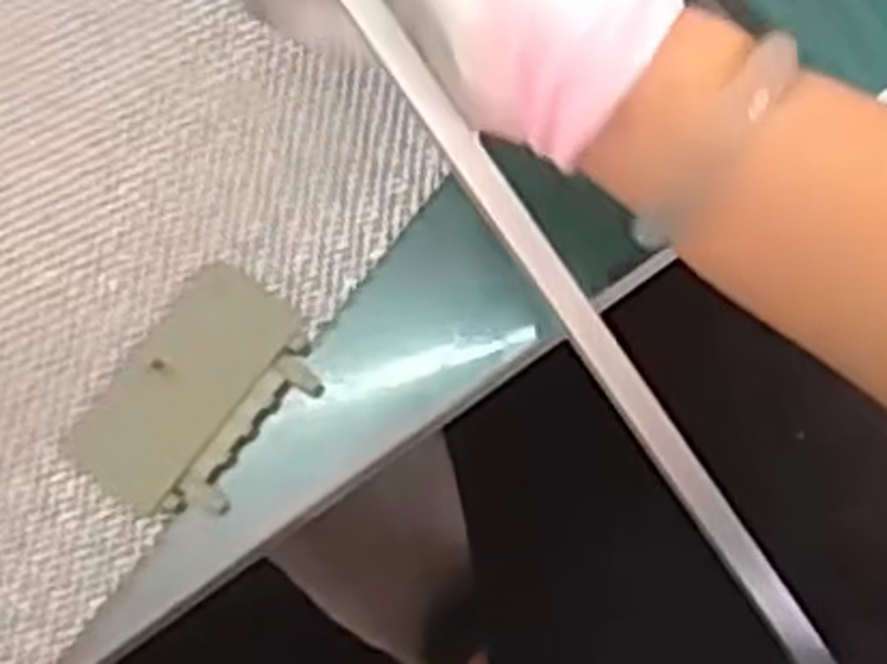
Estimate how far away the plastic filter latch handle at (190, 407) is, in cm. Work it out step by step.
Opposite edges: (287, 300), (97, 492)
True size ≈ 9.5 cm
Size in pixels = √((287 − 97)² + (492 − 300)²) = 270 px
Focal length ≈ 1360 px
Depth = focal length × true size ÷ size in pixels = 1360 × 9.5 ÷ 270 = 47.9 cm
